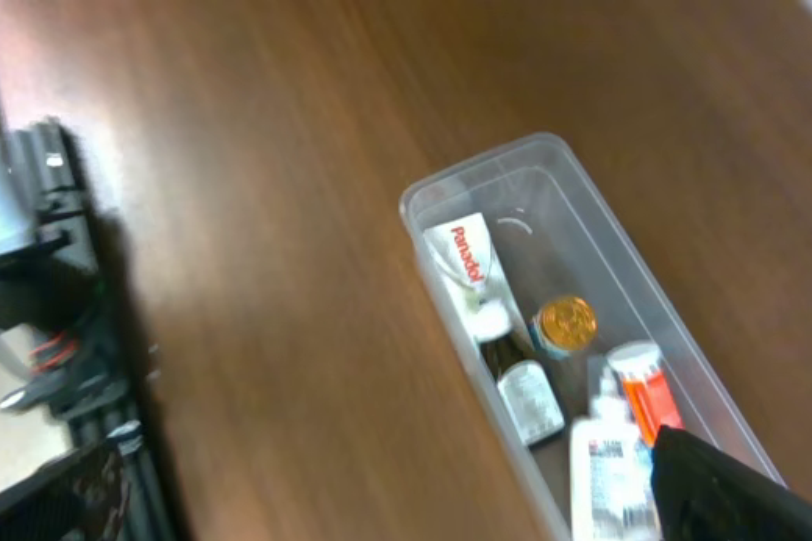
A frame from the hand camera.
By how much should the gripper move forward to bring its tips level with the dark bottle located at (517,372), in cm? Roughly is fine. 23 cm.
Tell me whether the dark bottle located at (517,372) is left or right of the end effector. Right.
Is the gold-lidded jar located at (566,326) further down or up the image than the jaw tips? Up.
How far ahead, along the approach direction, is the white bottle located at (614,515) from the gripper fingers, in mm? 181 mm.
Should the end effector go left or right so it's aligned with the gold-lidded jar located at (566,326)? Right.
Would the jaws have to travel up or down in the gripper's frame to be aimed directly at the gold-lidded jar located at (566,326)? Down.
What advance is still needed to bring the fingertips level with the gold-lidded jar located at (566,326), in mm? 259 mm.
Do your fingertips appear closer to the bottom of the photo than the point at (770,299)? Yes.
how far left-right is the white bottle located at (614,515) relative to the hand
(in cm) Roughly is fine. Right 17 cm.
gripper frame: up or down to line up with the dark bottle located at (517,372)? Down.
